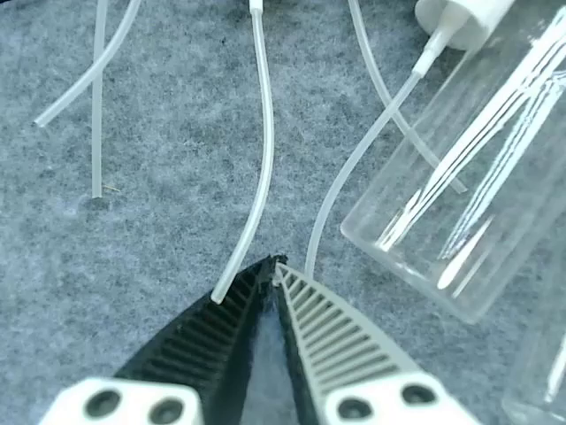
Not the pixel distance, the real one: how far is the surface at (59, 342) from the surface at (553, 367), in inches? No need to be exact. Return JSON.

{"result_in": 6}

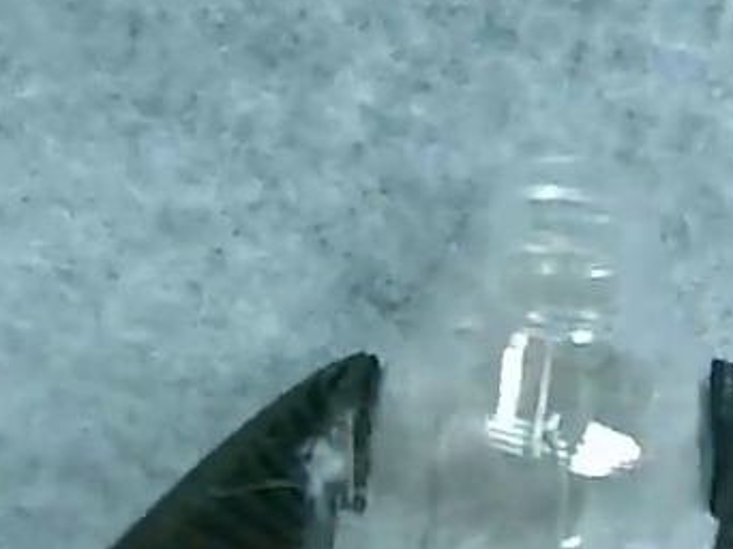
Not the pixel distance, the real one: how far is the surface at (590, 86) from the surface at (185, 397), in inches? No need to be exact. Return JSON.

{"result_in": 3}

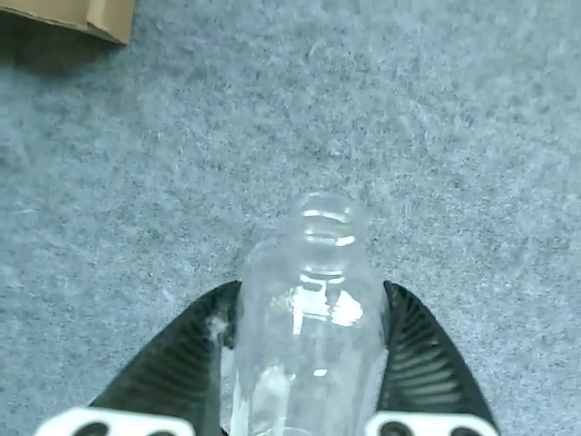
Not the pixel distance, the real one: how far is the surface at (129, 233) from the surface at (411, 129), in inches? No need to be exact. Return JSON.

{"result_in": 6}

